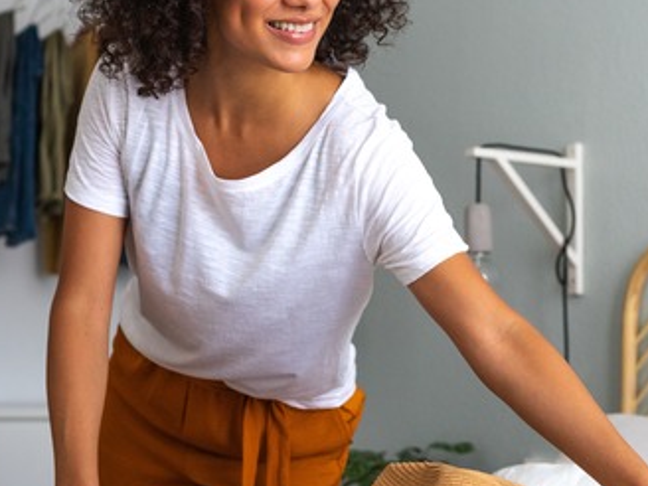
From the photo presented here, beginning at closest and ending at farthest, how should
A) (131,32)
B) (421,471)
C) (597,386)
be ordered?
(421,471), (131,32), (597,386)

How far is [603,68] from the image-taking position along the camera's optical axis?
10.3 feet

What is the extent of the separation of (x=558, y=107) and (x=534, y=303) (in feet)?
1.52

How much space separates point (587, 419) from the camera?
1331mm

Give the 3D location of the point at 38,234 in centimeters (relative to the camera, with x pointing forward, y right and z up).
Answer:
(438, -87, 3)

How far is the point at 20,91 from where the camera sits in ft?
13.3

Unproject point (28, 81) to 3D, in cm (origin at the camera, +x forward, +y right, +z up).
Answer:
(405, -83, 45)

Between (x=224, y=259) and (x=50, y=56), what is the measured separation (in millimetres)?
2610

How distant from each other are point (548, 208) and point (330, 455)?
4.99ft

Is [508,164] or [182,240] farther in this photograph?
[508,164]

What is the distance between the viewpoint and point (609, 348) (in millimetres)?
3086

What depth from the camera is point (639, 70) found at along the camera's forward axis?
120 inches

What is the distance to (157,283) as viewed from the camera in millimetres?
1709

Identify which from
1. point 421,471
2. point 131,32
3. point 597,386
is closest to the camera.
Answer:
point 421,471

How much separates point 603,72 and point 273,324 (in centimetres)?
169

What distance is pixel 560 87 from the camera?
10.7 ft

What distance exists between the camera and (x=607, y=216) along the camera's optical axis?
3086mm

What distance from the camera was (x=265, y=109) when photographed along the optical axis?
162cm

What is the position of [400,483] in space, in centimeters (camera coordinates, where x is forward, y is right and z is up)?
(131, 7, -23)

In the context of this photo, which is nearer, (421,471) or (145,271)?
(421,471)

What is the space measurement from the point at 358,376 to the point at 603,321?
1.04 meters

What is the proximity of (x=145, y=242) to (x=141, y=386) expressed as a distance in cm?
28

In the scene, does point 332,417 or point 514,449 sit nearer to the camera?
point 332,417
